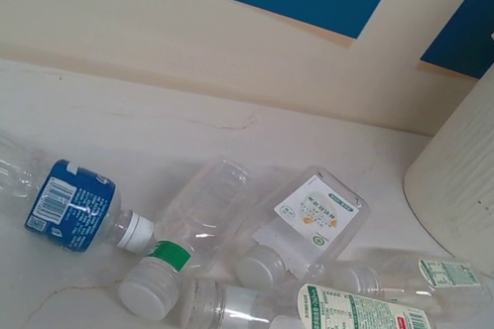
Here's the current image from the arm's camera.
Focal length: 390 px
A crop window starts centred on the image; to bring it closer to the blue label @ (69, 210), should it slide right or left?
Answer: Left
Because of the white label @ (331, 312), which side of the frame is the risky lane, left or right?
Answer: Right
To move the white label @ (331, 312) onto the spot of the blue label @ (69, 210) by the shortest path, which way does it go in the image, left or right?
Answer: Left
